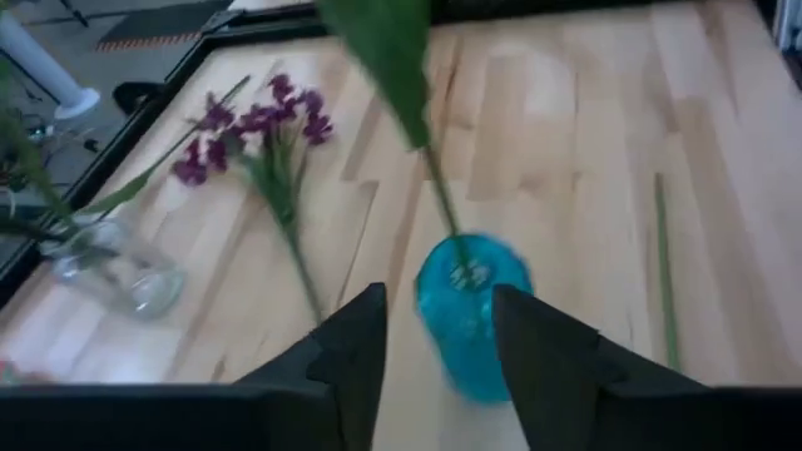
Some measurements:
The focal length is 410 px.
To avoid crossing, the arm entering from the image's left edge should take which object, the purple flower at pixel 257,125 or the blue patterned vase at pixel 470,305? The purple flower
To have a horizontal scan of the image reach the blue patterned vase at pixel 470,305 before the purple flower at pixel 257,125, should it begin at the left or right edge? Right
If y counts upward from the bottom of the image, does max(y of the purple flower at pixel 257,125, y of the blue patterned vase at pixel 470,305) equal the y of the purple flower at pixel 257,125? Yes
